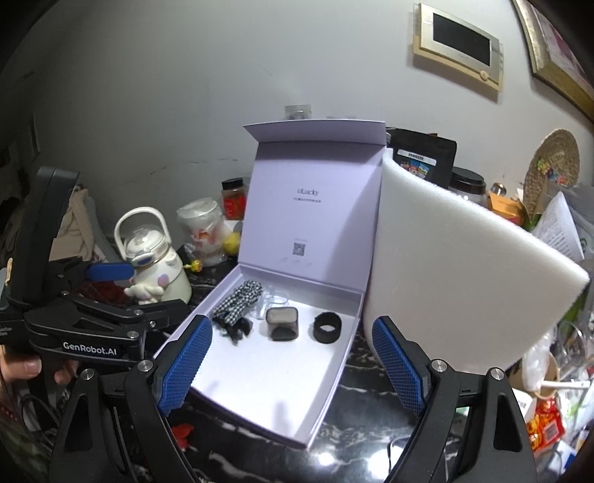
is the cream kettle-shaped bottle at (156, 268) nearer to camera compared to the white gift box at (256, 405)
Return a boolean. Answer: false
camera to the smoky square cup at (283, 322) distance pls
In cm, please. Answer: 30.1
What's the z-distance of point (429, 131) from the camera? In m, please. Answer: 0.384
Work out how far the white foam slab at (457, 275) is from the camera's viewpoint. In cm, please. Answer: 15.0
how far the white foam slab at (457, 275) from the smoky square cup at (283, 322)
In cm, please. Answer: 22.3
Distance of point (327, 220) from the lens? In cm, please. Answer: 33.1
